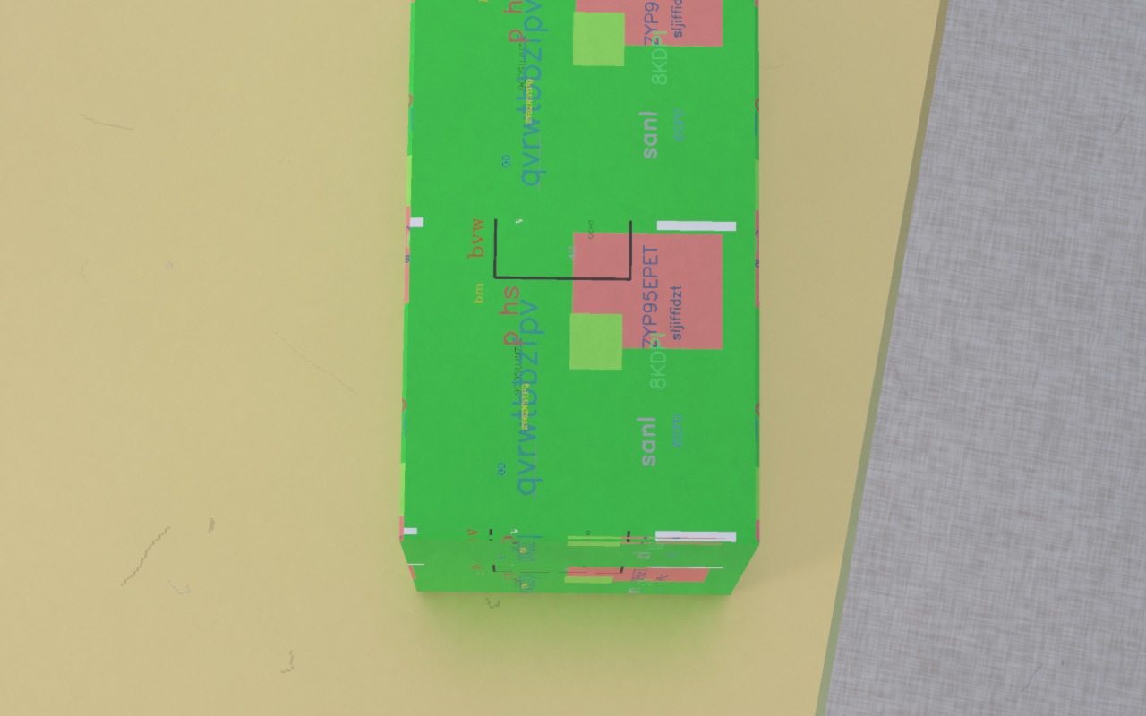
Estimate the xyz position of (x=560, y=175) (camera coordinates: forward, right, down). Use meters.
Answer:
(0.519, -0.002, -0.032)

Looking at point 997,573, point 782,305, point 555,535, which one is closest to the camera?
point 555,535

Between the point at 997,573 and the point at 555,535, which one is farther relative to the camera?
the point at 997,573

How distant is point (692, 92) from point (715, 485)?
0.231ft

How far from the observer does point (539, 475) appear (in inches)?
20.05

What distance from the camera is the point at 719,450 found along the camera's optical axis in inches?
20.09

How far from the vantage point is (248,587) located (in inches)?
23.04

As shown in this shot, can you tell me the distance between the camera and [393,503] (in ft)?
1.93

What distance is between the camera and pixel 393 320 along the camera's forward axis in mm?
596

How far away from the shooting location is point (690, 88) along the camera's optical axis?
0.52 metres

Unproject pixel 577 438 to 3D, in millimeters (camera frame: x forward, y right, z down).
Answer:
(510, 1, 14)

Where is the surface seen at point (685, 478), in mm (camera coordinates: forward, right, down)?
(509, 19, 21)

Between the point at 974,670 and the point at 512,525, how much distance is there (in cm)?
91.9

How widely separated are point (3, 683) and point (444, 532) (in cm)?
12.1

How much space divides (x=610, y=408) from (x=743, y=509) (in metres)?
0.03

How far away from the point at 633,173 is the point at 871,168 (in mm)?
98

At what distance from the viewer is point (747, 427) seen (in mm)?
511

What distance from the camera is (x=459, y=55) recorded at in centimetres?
52.3

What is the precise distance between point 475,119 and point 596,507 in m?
0.07

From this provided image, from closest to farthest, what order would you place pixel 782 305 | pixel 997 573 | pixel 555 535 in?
1. pixel 555 535
2. pixel 782 305
3. pixel 997 573

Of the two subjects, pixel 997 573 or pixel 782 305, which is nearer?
pixel 782 305

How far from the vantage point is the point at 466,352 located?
1.684 ft
